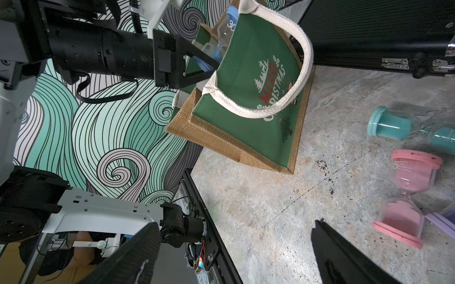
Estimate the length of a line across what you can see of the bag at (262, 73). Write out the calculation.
Physical size: about 29.9 cm
Endpoints: (227, 156), (286, 18)
Size in pixels = sqrt((286 - 227)^2 + (156 - 18)^2) = 150 px
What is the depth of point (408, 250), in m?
0.197
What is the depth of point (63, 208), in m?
0.285
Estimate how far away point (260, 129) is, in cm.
29.3
